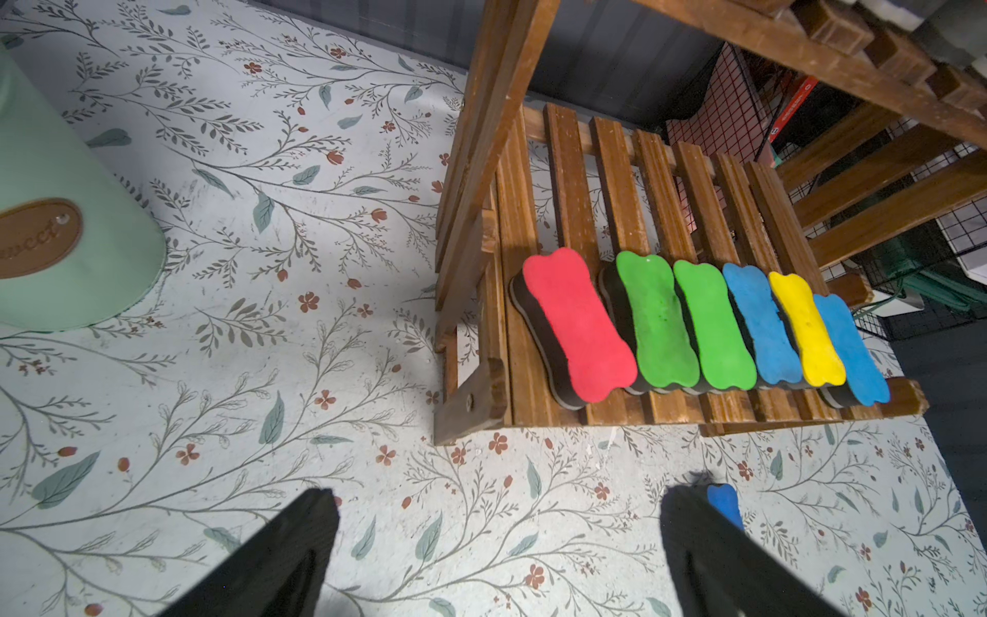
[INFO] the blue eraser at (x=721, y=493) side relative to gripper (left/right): right
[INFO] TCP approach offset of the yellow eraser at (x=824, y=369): 0.10 m
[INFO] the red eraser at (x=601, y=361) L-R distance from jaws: 0.05 m right
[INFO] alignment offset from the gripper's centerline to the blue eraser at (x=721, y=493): 0.21 m right, 0.20 m down
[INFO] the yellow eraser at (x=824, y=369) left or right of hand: right
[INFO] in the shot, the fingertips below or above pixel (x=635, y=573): above
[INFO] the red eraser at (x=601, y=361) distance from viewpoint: 0.15 m
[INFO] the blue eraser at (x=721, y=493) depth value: 0.32 m
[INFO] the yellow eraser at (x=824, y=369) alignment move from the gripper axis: 0.19 m right, 0.03 m down
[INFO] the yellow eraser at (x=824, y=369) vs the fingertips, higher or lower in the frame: higher
